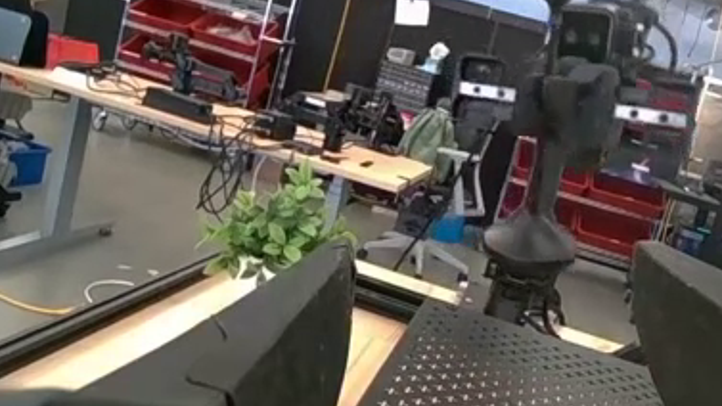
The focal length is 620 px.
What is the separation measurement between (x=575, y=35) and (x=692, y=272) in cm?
40.5

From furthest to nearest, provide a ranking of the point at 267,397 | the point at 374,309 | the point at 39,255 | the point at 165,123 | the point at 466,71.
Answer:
the point at 39,255 → the point at 165,123 → the point at 374,309 → the point at 466,71 → the point at 267,397

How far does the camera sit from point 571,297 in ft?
13.301

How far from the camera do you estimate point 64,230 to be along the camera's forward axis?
306.3 centimetres

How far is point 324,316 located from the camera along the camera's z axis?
3.45 inches

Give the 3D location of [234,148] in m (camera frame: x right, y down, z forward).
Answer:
(-0.445, -0.199, 2.302)

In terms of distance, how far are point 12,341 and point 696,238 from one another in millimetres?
4444

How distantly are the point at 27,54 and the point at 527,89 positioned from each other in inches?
102.99

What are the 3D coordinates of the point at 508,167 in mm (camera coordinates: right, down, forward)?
(1158, -276, 4739)

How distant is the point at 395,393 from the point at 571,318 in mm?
3565

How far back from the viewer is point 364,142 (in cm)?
267.4

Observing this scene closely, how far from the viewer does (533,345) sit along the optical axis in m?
0.456

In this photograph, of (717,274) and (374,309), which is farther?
(374,309)

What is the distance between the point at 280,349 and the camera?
72mm

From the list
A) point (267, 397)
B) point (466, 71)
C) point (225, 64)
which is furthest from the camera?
point (225, 64)

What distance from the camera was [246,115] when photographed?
2.585 meters

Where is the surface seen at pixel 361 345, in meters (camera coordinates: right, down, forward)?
(0.003, 0.161, 0.721)

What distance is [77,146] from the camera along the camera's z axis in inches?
116.43

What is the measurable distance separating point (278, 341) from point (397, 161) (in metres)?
2.599

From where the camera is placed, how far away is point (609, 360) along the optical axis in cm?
46.0

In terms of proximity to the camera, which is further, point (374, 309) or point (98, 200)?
point (98, 200)

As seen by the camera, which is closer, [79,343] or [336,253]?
[336,253]

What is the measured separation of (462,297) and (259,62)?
4.828m
